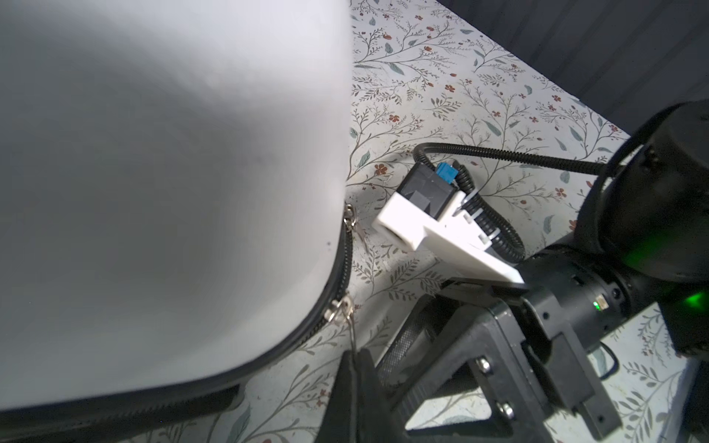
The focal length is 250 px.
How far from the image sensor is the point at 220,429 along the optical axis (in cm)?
16.0

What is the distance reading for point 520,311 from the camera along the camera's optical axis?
12.0cm

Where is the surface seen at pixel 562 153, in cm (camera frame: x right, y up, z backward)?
(29.5, 9.1, -35.3)

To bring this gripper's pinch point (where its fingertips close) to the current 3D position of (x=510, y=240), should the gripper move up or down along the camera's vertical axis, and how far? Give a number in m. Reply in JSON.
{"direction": "up", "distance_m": 0.039}

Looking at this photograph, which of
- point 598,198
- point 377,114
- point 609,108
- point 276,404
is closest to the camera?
point 598,198

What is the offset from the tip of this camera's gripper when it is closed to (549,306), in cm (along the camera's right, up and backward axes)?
(8.9, 1.5, -1.8)

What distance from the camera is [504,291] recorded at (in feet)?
0.445

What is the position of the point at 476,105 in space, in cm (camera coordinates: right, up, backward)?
(18.5, 16.6, -37.9)

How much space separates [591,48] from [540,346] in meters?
0.581

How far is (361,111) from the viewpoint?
0.332 m

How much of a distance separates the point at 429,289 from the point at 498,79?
38.9 centimetres

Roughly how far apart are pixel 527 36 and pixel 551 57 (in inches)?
2.45

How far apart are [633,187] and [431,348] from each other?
0.125m

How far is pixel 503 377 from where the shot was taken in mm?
115

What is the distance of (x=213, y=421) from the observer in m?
0.161

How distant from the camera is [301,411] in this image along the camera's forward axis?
0.170 m

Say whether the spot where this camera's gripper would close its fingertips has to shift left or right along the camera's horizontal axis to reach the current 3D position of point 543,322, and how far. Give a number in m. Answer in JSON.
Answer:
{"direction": "right", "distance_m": 0.085}

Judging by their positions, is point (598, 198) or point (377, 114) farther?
point (377, 114)

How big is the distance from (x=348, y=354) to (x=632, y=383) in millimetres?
284

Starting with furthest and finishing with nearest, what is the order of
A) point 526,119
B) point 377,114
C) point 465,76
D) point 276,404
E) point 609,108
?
1. point 609,108
2. point 465,76
3. point 526,119
4. point 377,114
5. point 276,404

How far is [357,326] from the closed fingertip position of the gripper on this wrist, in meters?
0.112

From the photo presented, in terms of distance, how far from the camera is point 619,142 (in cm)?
38.8

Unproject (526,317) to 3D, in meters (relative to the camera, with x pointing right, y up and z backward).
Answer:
(0.082, -0.043, -0.118)

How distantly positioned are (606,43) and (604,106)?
98 mm

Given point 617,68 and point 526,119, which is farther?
point 617,68

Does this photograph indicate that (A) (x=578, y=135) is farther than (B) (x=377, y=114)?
Yes

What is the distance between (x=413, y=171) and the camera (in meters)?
0.154
